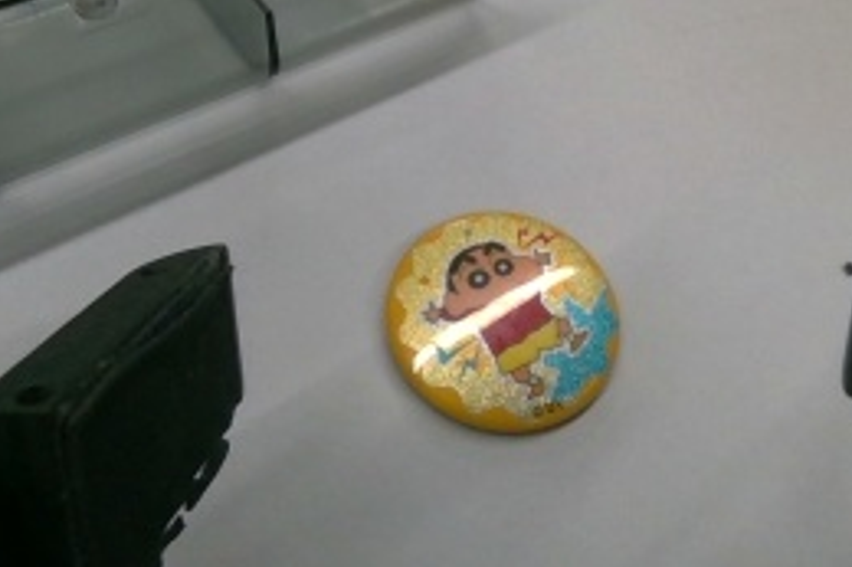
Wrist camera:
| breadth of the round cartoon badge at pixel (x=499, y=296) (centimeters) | 4.3 |
